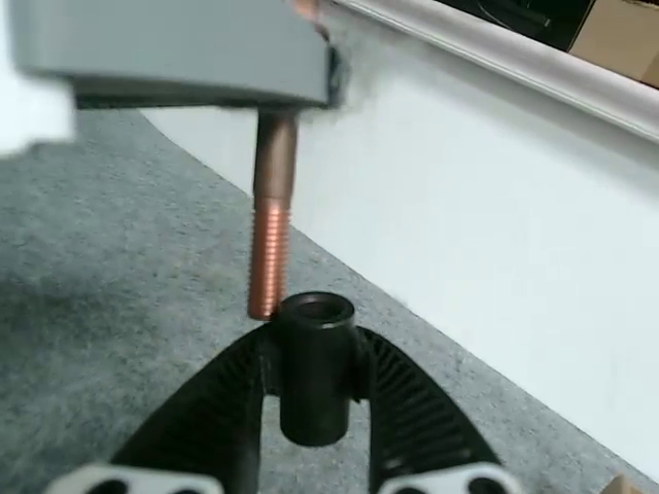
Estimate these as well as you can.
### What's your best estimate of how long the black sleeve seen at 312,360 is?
Probably 1.5 in.

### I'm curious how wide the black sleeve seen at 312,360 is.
It measures about 0.9 in.

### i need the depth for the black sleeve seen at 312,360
I'd say 4.3 in.

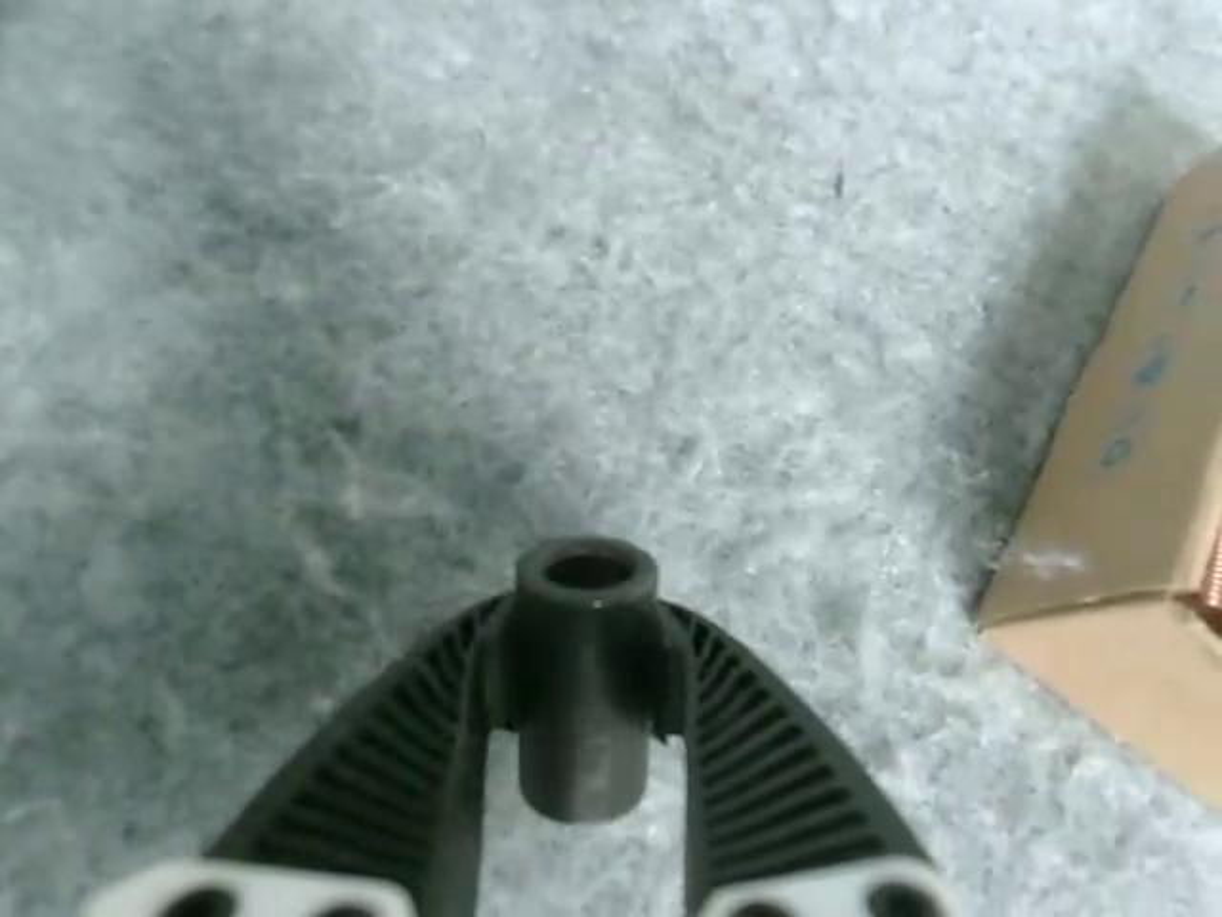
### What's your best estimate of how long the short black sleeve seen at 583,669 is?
Probably 1.5 in.

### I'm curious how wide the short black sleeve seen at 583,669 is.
It measures about 1.0 in.

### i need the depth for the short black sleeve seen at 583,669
I'd say 4.4 in.

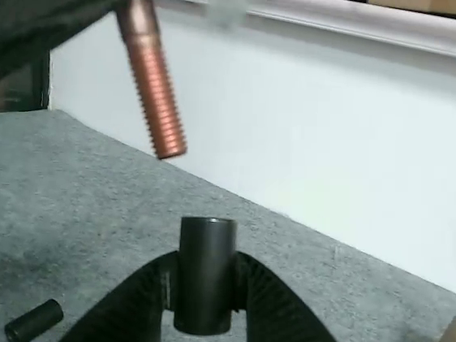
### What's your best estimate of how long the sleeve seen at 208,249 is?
Probably 1.3 in.

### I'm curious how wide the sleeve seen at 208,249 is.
It measures about 0.7 in.

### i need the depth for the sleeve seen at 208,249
I'd say 4.1 in.

